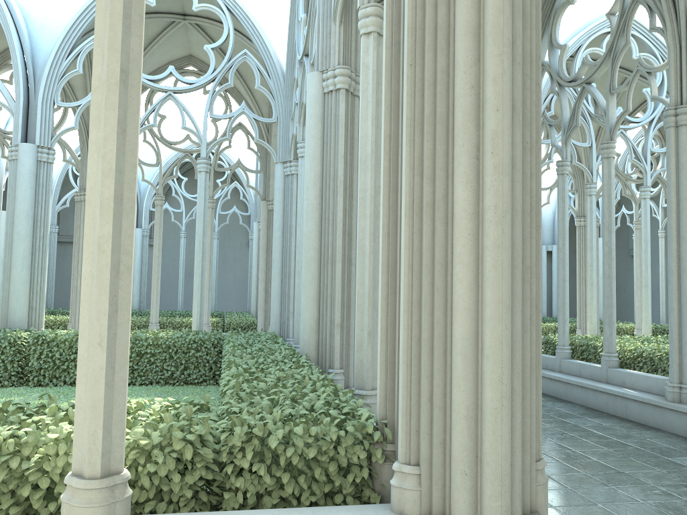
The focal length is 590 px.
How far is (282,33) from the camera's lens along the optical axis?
12446 millimetres

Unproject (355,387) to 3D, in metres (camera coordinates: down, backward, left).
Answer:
(1.08, -4.91, -0.10)

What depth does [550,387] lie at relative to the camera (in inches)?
393

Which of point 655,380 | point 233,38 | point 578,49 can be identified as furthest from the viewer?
point 578,49

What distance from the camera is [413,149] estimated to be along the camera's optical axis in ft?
9.22

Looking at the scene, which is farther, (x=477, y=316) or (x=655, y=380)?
(x=655, y=380)

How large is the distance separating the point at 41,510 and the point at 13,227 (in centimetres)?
861

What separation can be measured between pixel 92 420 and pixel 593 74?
9.67m

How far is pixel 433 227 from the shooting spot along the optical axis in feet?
9.00

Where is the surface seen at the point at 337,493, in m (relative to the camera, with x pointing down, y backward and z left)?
(1.25, -3.16, 0.03)

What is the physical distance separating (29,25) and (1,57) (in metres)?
4.45

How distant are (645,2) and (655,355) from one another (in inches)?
202

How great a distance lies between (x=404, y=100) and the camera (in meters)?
2.86

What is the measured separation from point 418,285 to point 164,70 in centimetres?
1450

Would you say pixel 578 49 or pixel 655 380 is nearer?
pixel 655 380

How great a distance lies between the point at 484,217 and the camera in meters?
2.62

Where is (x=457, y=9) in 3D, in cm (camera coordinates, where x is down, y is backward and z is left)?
(-114, -274, -53)

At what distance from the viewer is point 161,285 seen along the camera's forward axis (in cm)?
2727

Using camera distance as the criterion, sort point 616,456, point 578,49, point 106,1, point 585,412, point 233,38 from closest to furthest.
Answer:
point 106,1 → point 616,456 → point 585,412 → point 233,38 → point 578,49

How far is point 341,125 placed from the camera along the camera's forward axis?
253 inches

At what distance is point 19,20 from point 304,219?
25.1 ft

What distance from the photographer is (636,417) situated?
7.88 metres

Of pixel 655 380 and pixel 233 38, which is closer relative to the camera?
pixel 655 380
